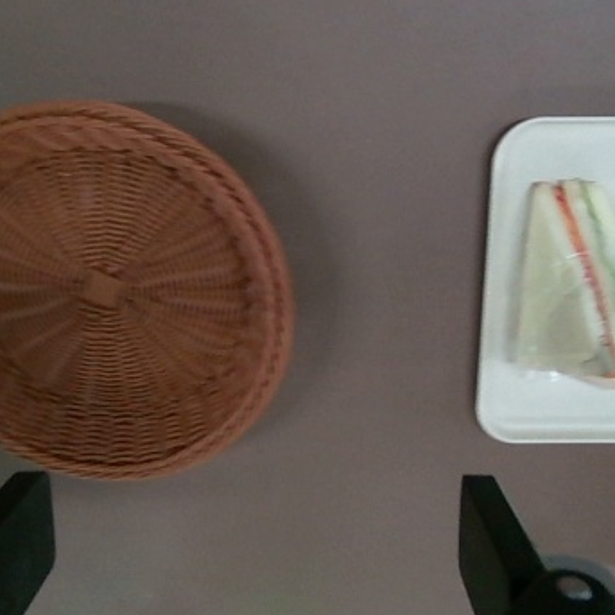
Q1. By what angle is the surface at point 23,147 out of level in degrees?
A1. 50

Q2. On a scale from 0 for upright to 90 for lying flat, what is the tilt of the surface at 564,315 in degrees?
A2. 13

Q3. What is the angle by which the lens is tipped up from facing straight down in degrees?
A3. 22

